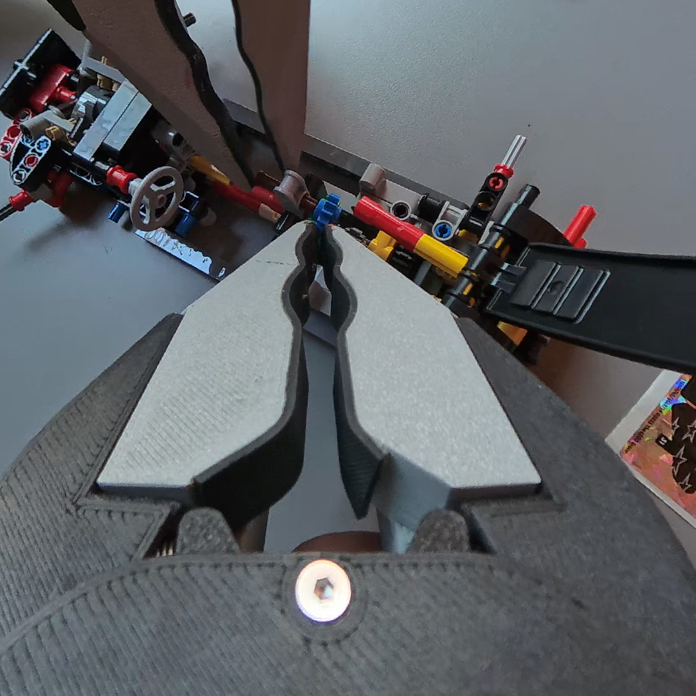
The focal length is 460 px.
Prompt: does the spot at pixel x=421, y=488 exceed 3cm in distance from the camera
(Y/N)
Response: Y

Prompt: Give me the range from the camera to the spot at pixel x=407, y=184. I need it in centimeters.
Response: 17cm.

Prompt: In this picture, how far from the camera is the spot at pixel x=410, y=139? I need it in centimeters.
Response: About 18cm from the camera.

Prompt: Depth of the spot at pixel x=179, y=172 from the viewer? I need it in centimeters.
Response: It's roughly 16cm from the lens.

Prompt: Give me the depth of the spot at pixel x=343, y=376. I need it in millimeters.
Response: Its depth is about 83mm.

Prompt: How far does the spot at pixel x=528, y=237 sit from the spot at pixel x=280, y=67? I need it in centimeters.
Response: Roughly 9cm in a straight line.

